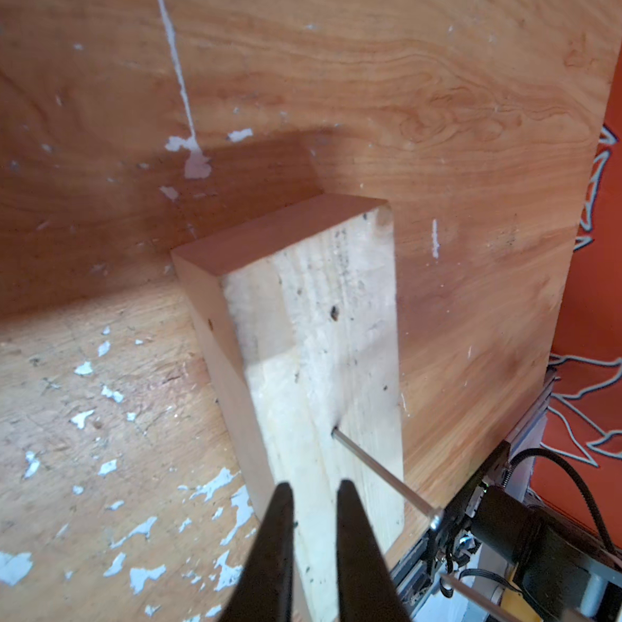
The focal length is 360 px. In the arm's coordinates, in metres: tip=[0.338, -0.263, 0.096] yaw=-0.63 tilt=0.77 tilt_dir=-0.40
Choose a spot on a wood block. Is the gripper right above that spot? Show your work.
Wood block: at (289, 283)
Spot straight below the gripper: (191, 387)
Gap right in the image: about 0.019 m
Gap up in the image: about 0.046 m
Image right, in the arm's axes = (cos(yaw), sin(yaw)) = (cos(-0.63), sin(-0.63)) = (0.808, -0.589)
Image up, in the arm's axes = (-sin(yaw), cos(yaw)) = (0.589, 0.808)
Move = gap right * image right + gap up * image up = 0.019 * (0.808, -0.589) + 0.046 * (0.589, 0.808) = (0.042, 0.026) m
Target = tip + move = (0.338, -0.263) + (0.042, 0.026) = (0.380, -0.237) m
Length of the move = sqrt(0.042^2 + 0.026^2) = 0.049 m
Lined up (within 0.02 m)? 0.049 >= 0.02, so no
